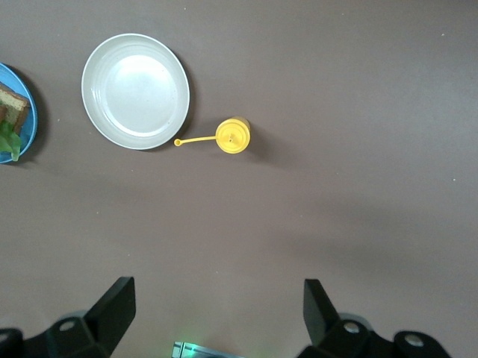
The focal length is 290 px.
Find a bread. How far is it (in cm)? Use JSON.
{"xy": [17, 104], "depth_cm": 53.6}
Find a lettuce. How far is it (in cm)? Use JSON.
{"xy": [10, 142], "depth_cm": 54.6}
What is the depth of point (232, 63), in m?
0.51
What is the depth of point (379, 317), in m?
0.60
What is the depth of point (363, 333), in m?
0.10
